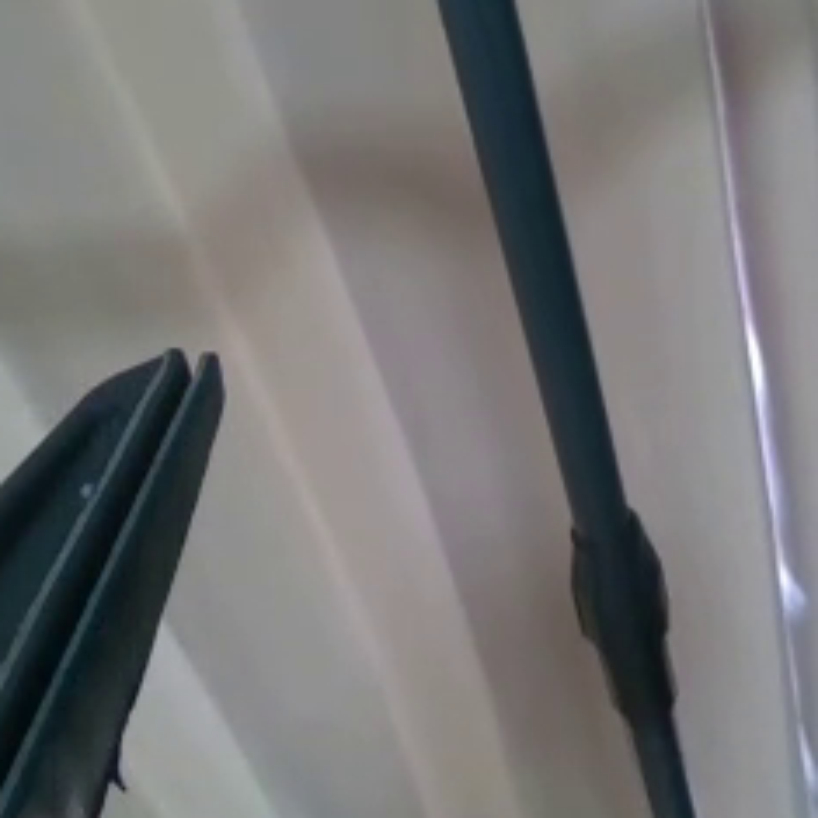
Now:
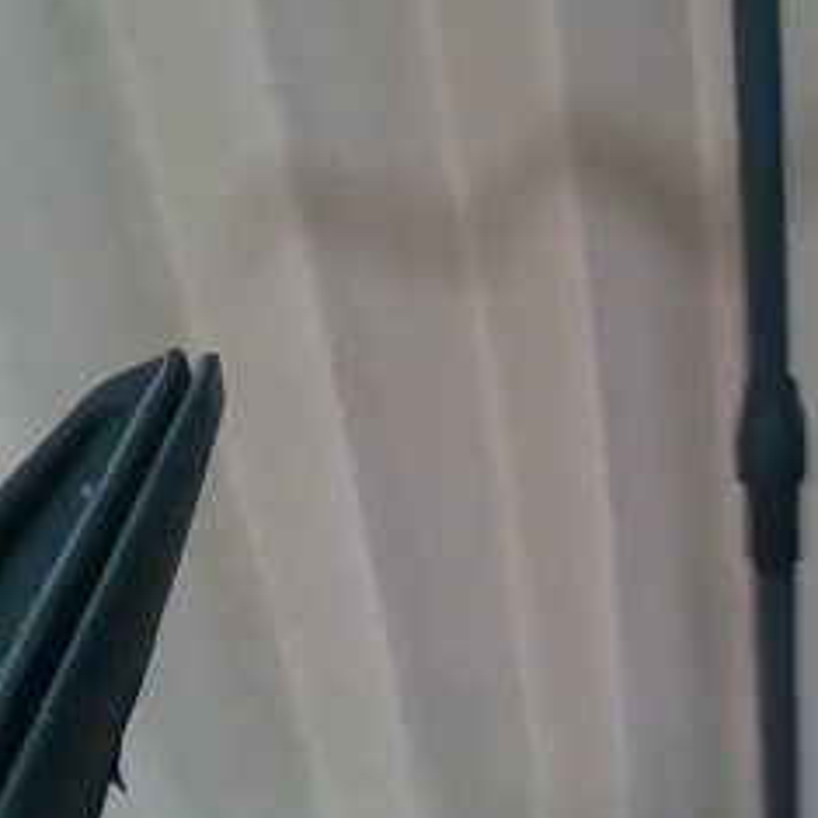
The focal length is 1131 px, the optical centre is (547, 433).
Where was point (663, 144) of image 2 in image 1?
[413, 128]
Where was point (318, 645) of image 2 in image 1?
[143, 732]
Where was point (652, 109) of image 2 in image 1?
[391, 90]
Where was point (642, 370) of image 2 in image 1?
[444, 384]
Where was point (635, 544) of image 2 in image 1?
[475, 559]
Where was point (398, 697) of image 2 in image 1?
[249, 758]
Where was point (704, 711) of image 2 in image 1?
[585, 695]
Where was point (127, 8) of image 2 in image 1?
out of view
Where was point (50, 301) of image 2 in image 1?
out of view
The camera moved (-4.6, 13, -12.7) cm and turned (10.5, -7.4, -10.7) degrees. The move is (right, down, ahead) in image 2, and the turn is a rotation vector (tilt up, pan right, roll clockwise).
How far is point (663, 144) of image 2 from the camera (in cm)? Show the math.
Match in image 1: (413, 128)
Lens distortion: small
Without the rotation = (413, 128) rotated by (-10.5, 7.4, 10.7) degrees = (599, 337)
Shift in y = 337 - 144 = 193 px
Pixels from centre = 337 - 433 = -96 px
Depth = (focal length × move down - pixels from centre × move ahead) / shift = (1131 × 13 - (-96) × (-12.7)) / 193 = (14703 - 1219.2) / 193 = 13483.8 / 193 = 69.9 cm
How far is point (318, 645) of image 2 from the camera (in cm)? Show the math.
Match in image 1: (143, 732)
Lens distortion: small
Without the rotation = (143, 732) rotated by (-10.5, 7.4, 10.7) degrees = (214, 878)
Shift in y = 878 - 645 = 233 px
Pixels from centre = 878 - 433 = 445 px
Depth = (focal length × move down - pixels from centre × move ahead) / shift = (1131 × 13 - 445 × (-12.7)) / 233 = (14703 - (-5651.5)) / 233 = 20354.5 / 233 = 87.4 cm
